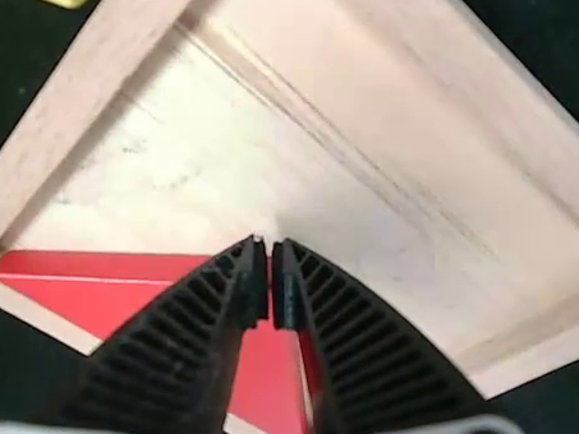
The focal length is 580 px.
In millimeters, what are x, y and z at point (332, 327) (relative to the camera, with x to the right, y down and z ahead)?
(8, 19, 103)

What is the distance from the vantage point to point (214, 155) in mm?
120

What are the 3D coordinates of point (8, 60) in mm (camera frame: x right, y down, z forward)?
(-54, -30, 112)

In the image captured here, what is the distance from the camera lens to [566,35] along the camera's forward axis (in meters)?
0.097

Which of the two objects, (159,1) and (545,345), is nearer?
(159,1)

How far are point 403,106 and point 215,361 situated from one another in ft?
0.185

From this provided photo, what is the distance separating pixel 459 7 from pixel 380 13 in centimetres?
1.3

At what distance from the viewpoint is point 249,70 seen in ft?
0.349

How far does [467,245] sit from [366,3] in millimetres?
60

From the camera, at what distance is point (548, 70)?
102 millimetres

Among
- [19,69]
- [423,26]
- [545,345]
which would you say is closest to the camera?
[423,26]

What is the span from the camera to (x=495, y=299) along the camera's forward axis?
0.136 meters

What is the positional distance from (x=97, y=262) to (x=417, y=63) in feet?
0.283

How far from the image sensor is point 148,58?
0.108 metres

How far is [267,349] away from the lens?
0.144 m

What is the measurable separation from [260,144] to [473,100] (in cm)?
4.2

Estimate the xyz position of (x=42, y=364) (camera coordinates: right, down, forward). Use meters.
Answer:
(-0.071, 0.043, 0.174)

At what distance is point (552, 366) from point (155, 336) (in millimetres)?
96

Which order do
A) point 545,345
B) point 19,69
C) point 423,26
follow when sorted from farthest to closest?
point 545,345, point 19,69, point 423,26

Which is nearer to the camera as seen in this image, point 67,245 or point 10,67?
point 10,67

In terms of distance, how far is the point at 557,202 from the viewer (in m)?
0.115

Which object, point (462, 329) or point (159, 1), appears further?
point (462, 329)

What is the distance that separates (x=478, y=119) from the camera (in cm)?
10.3
